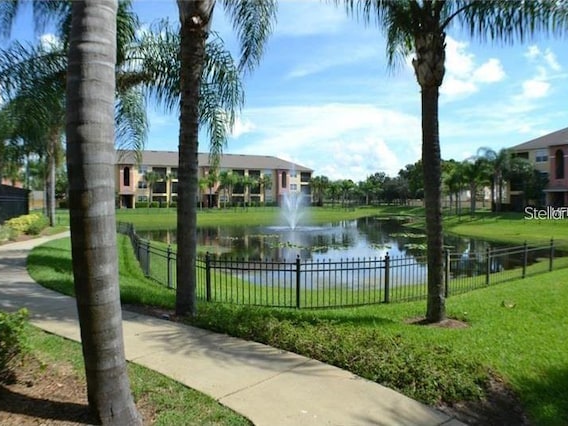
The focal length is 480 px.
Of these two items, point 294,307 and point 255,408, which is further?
point 294,307

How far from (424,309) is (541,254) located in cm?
1785

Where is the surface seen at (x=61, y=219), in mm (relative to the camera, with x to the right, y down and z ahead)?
(-19034, 559, 40621)

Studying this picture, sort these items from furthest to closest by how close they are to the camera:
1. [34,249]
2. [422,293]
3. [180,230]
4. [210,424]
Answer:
[34,249] > [422,293] > [180,230] > [210,424]

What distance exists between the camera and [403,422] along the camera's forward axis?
166 inches

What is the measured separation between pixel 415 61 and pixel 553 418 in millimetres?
5997

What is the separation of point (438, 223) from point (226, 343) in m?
4.28

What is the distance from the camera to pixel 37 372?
474cm

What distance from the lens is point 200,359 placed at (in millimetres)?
5589

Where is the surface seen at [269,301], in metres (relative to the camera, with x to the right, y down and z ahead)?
(-0.36, 2.21, 11.90)

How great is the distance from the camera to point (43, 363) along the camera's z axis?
15.3ft

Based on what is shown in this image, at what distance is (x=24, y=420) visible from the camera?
375cm

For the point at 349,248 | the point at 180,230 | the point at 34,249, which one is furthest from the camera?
the point at 349,248

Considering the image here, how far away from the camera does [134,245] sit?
19511 millimetres

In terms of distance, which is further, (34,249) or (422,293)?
(34,249)

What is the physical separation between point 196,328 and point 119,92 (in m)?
9.96

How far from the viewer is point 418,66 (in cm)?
837

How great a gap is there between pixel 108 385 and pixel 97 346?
0.33m

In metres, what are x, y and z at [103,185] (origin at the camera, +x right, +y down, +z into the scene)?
(-1.32, -0.20, 3.47)

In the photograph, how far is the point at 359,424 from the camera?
13.3 ft

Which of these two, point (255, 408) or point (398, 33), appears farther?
point (398, 33)

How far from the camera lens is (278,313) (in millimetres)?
8179

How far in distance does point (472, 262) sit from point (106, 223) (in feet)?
65.6
